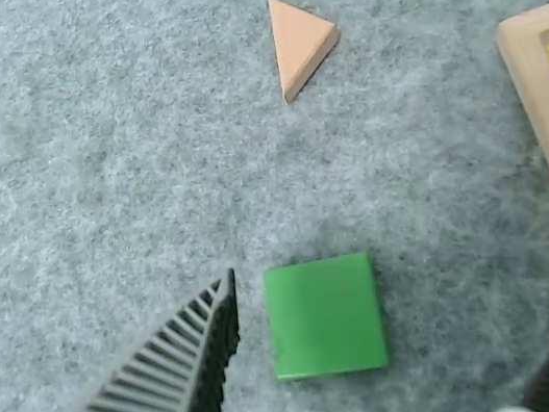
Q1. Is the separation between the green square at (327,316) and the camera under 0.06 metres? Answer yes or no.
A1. No

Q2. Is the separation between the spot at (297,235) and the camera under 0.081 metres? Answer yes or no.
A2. No

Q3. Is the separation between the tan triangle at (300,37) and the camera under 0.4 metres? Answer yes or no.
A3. Yes

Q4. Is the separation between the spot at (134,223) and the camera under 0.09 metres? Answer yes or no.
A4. No

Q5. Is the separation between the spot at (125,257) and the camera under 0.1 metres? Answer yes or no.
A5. No

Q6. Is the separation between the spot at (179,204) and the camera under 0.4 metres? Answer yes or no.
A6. Yes

